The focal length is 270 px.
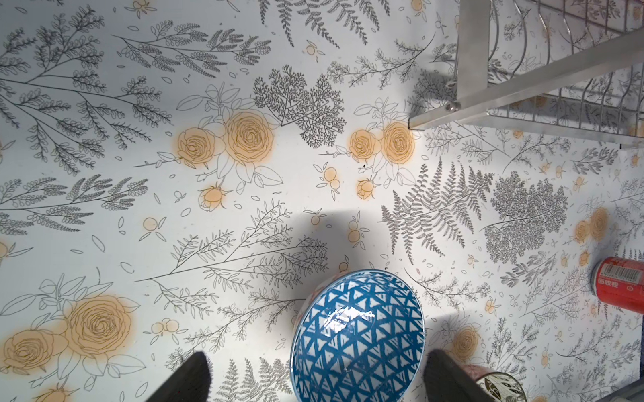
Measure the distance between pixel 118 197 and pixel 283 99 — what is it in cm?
14.6

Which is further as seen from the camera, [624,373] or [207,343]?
[624,373]

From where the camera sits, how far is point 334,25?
24.8 cm

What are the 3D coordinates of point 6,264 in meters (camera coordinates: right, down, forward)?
(-0.209, 0.040, 0.171)

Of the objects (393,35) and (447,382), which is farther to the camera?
(393,35)

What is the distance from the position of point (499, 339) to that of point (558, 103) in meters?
0.293

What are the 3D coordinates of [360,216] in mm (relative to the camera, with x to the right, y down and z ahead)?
(38, 14, 267)

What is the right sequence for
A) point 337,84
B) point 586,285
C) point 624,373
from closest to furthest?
point 337,84 → point 586,285 → point 624,373

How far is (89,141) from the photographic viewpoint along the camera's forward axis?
18.6 centimetres

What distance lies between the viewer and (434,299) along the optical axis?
11.99 inches

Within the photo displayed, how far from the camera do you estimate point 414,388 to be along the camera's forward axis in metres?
0.301

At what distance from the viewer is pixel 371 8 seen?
0.260 meters

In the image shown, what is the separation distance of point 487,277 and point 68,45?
442 mm

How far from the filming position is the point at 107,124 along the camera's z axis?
0.189m

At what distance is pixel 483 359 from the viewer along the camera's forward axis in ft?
1.108

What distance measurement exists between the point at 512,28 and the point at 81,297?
1.606 ft

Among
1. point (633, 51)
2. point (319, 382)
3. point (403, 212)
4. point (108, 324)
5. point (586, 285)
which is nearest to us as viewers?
point (633, 51)

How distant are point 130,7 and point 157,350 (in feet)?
0.785

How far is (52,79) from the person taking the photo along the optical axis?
177 mm

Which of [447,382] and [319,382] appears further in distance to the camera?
[319,382]

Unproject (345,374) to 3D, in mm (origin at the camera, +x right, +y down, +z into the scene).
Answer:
(21, 148, 242)

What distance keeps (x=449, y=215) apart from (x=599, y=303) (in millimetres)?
331

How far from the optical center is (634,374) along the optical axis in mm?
470
